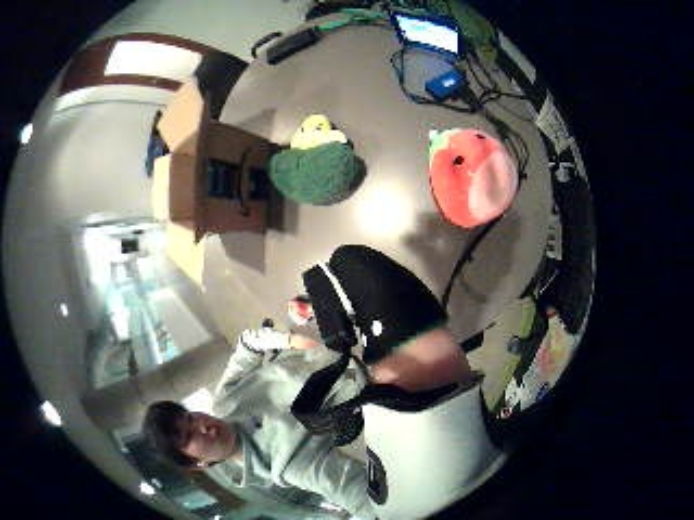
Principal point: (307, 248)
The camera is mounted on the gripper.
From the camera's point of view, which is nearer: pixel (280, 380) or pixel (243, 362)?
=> pixel (280, 380)
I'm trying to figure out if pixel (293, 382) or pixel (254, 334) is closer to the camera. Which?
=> pixel (293, 382)
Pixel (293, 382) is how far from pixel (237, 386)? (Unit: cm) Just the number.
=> 20.8
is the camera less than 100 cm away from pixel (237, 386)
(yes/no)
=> Yes
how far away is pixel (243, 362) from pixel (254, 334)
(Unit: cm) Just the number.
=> 13.4
